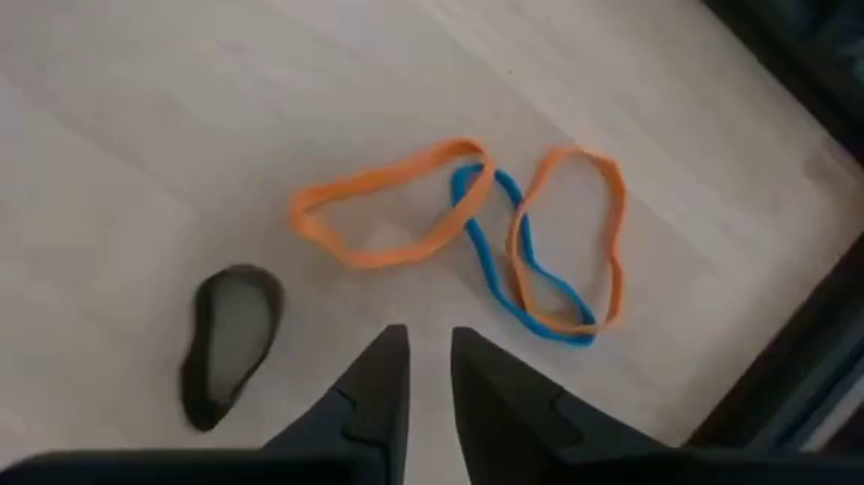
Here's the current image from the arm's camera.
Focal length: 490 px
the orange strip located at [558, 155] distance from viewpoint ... 17 centimetres.
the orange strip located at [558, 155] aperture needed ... 4 centimetres.
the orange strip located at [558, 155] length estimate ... 7 centimetres.
